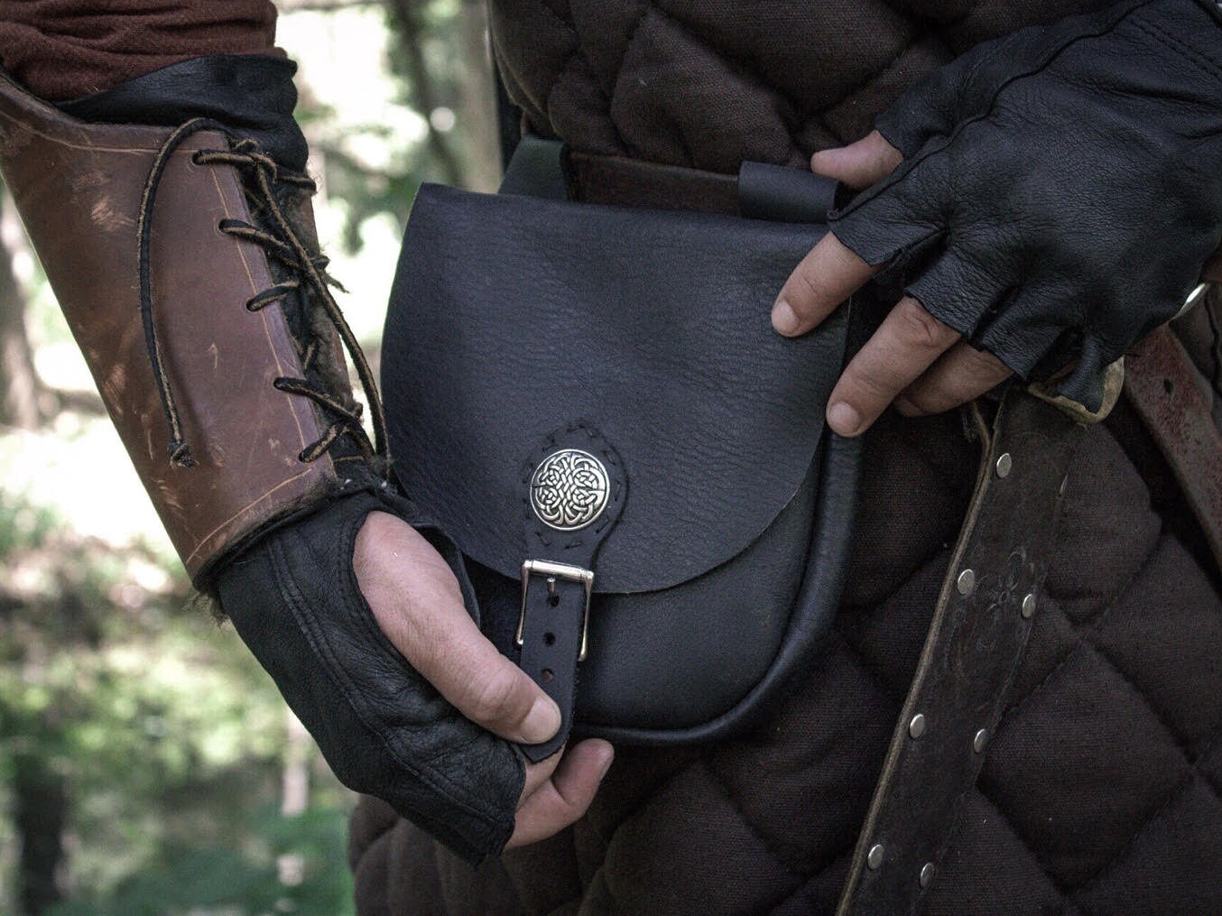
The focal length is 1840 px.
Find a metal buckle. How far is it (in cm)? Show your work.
Location: (552, 586)
Edge pixels: (541, 559), (587, 656)
Apparent span = √((587 − 541)² + (656 − 559)²) = 107 px
True span ≈ 3.6 cm
Depth = focal length × true span ÷ apparent span = 1840 × 3.6 ÷ 107 = 61.9 cm
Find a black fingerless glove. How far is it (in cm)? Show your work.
Location: (370, 677)
Edge pixels: (272, 530), (486, 853)
Apparent span = √((486 − 272)² + (853 − 530)²) = 387 px
True span ≈ 12.4 cm
Depth = focal length × true span ÷ apparent span = 1840 × 12.4 ÷ 387 = 59.0 cm
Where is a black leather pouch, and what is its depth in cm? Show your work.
Location: (625, 448)
Edge pixels: (534, 152), (738, 728)
Apparent span = √((738 − 534)² + (728 − 152)²) = 611 px
True span ≈ 20.5 cm
Depth = focal length × true span ÷ apparent span = 1840 × 20.5 ÷ 611 = 61.7 cm
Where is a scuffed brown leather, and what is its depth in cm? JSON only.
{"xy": [187, 307], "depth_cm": 61.4}
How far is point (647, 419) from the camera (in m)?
0.62
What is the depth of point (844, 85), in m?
0.61
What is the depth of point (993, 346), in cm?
56.4
